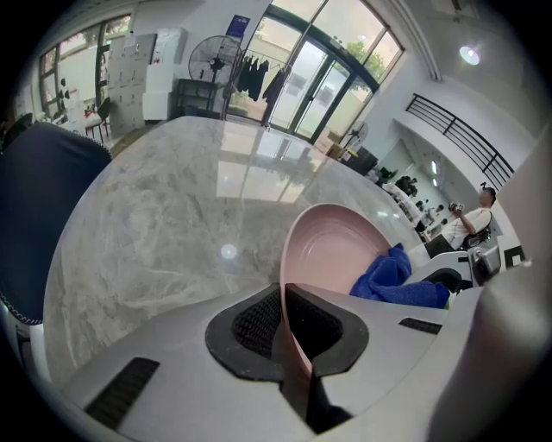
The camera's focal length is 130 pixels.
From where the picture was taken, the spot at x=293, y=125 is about 3019 mm away.
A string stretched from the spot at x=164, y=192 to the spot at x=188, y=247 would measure 78 mm.
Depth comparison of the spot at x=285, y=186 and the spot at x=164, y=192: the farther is the spot at x=285, y=186.
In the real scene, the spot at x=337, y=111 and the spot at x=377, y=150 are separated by 2360 mm, point to point.
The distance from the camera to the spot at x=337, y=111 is 2866 mm.
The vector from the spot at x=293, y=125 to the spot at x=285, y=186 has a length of 3735 mm.
